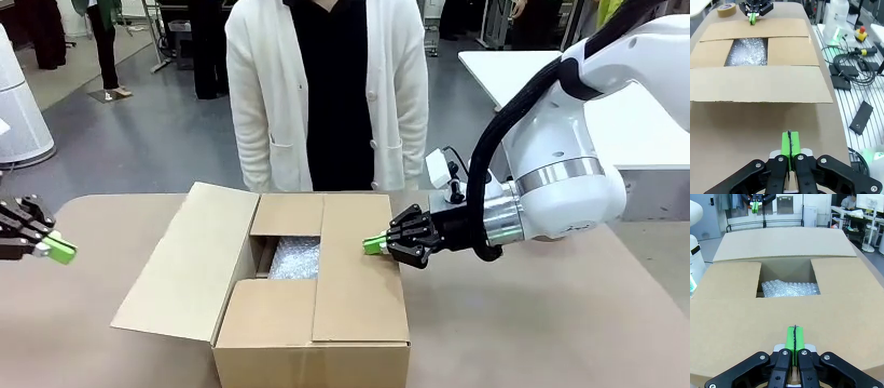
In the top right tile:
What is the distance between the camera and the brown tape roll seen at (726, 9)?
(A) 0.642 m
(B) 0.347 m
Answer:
(A)
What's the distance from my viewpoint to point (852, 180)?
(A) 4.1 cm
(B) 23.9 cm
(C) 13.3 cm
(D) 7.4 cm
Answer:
(D)
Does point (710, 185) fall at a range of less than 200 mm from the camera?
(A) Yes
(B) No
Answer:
(B)
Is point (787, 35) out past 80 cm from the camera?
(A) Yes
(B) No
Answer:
(B)
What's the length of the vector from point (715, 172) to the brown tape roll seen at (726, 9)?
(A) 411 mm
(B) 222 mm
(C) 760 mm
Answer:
(C)
